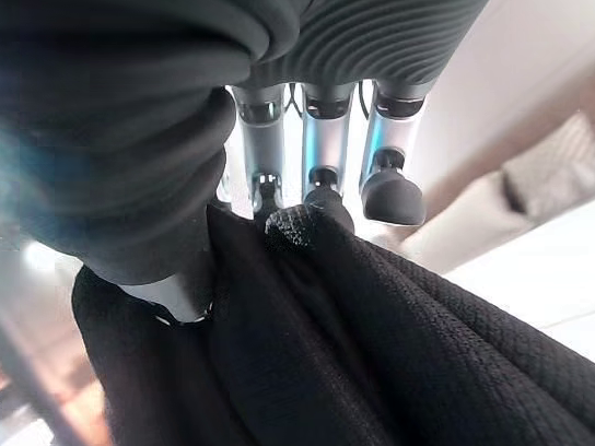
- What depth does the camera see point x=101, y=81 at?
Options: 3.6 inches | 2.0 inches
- 2.0 inches
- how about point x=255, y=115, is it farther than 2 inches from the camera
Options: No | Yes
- Yes
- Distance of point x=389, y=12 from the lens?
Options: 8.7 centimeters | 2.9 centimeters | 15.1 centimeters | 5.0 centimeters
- 8.7 centimeters
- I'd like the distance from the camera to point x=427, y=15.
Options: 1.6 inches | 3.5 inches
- 3.5 inches
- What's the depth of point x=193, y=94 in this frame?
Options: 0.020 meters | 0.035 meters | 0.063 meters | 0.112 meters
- 0.063 meters
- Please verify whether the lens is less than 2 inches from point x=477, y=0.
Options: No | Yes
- No
